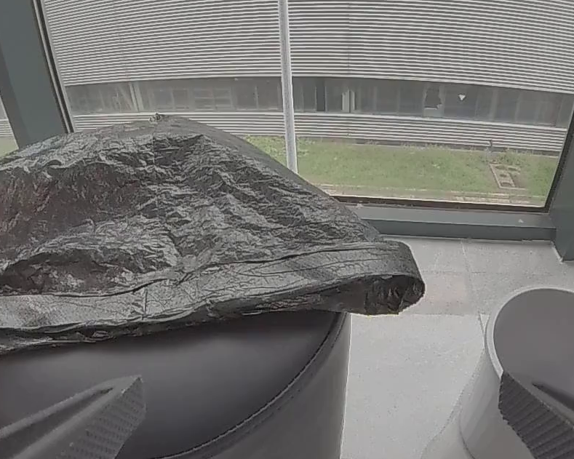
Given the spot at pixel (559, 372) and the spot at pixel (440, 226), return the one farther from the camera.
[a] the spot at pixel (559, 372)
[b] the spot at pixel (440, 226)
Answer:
[b]
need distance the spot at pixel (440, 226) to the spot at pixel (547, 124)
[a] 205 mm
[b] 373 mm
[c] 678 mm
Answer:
[b]
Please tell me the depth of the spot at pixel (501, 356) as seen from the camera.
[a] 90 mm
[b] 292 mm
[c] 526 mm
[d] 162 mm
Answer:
[c]
